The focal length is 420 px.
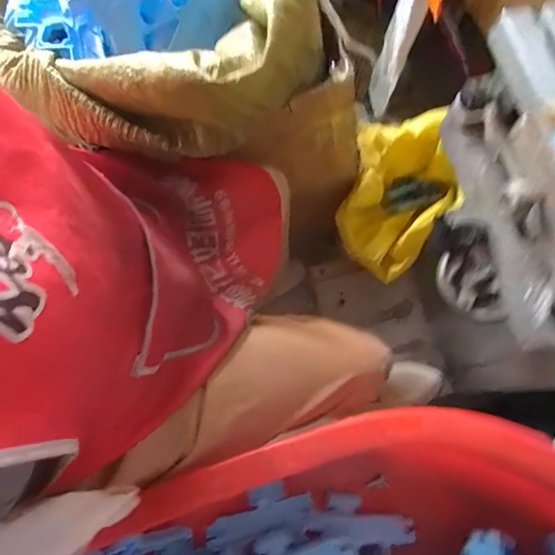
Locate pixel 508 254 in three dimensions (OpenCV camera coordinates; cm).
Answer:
(16.7, -1.7, 30.8)

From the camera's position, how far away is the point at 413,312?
39.77 inches

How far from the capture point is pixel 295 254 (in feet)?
3.404

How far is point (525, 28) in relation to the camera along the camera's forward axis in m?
0.280

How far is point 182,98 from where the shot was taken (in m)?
0.424

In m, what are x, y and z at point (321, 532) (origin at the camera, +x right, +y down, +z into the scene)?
(0.056, 0.323, 0.542)

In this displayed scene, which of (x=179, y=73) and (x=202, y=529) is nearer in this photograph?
(x=179, y=73)

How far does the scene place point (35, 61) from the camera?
481 millimetres

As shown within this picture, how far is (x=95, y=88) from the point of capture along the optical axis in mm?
462

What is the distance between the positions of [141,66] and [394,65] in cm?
88.3

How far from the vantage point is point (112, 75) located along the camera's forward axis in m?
0.435

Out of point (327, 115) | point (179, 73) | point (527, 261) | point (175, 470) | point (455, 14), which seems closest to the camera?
point (527, 261)

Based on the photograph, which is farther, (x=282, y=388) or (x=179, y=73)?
(x=282, y=388)

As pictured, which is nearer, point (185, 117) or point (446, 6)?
point (185, 117)

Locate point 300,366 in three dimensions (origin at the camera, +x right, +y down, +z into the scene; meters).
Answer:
(0.027, 0.105, 0.500)

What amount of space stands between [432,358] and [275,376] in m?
0.615

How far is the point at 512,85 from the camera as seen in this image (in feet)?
0.946

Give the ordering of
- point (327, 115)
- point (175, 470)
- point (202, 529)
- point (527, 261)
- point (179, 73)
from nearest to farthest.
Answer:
point (527, 261)
point (179, 73)
point (175, 470)
point (202, 529)
point (327, 115)

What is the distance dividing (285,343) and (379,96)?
2.909 ft

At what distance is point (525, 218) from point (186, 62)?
12.65 inches

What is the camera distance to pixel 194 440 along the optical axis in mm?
454

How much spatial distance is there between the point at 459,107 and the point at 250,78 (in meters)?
0.187

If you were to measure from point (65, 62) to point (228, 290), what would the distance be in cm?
32.6
